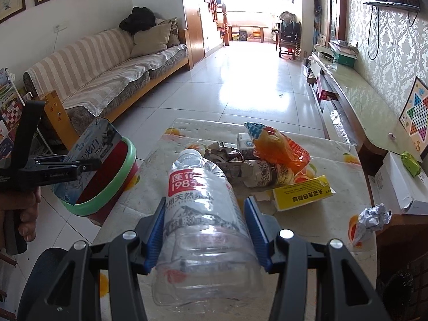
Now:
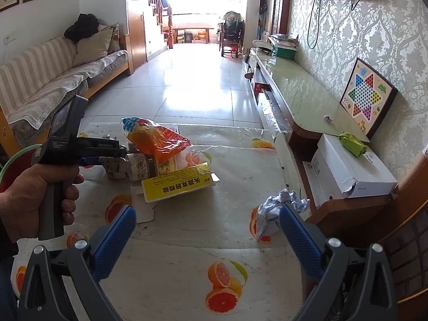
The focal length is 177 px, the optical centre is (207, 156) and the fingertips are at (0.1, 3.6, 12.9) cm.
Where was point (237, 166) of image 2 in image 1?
[336, 178]
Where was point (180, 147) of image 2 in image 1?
[306, 160]
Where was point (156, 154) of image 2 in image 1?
[289, 165]
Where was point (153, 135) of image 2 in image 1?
[284, 146]
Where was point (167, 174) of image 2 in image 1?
[292, 184]
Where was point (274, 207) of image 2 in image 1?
[371, 218]
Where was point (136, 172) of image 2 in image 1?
[260, 179]
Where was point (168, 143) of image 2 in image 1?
[295, 155]
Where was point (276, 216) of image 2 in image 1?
[373, 225]
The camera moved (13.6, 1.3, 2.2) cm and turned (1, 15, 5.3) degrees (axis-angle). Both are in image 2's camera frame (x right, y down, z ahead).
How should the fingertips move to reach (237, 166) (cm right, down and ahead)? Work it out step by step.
Match in image 1: (336, 178)
Lens distortion: too large to triangulate
Depth ≈ 34.6 cm
Right of the camera = (x − centre x) × depth ÷ focal length = (237 − 207) × 34.6 ÷ 177 = 5.9 cm
Down from the camera = (y − centre y) × depth ÷ focal length = (166 − 156) × 34.6 ÷ 177 = 2.0 cm
Offset = (right, down, depth) − fingertips = (5.9, 2.0, 34.6) − (0.1, 3.6, 12.9) = (5.8, -1.6, 21.7) cm
Between the fingers? no
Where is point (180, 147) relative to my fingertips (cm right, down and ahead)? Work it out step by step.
Match in image 1: (306, 160)
Lens distortion: too large to triangulate
Depth ≈ 27.3 cm
Right of the camera ≈ -4.3 cm
Down from the camera ≈ -1.3 cm
Offset = (right, down, depth) − fingertips = (-4.3, -1.3, 27.3) − (0.1, 3.6, 12.9) = (-4.4, -4.9, 14.4) cm
Between the fingers? no
